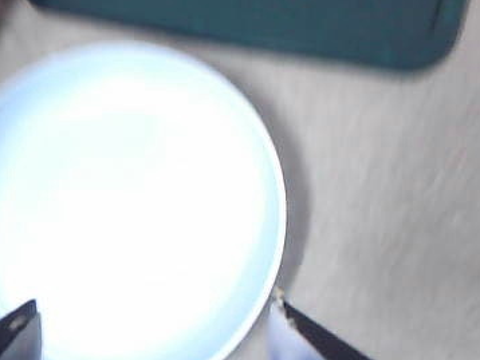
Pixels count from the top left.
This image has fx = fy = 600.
What is the projected distance from the fingertips to the plate at (110, 193) along the approach direction?
a) 207mm b) 129mm c) 80mm
a) 207mm
Do we move right or left to line up with the plate at (110, 193)?
a) left b) right
a) left
